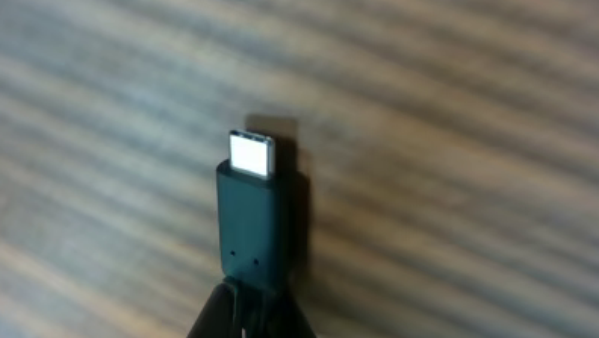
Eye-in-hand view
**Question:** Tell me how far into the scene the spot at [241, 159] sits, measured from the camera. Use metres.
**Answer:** Maybe 0.080 m.

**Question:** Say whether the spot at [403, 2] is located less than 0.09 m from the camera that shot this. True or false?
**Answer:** true

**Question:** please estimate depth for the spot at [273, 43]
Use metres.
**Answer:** I'd say 0.071 m.

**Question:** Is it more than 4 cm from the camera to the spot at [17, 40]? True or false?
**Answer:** true

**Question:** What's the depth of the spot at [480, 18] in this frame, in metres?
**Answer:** The depth is 0.062 m.

